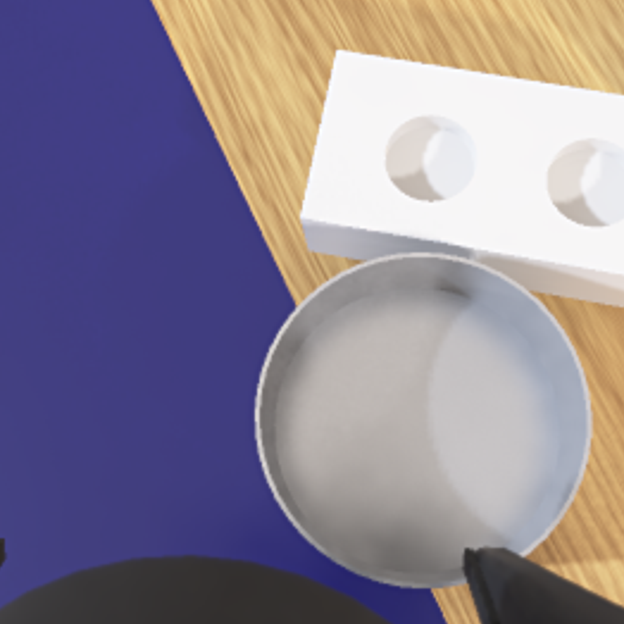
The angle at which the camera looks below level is 76 deg.
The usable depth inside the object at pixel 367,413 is 3.0 cm.
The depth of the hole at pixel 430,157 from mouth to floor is 0.8 cm.
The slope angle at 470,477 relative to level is 0 deg.
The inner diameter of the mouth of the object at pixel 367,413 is 8.1 cm.
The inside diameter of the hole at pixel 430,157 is 2.5 cm.
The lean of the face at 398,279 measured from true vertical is 2 deg.
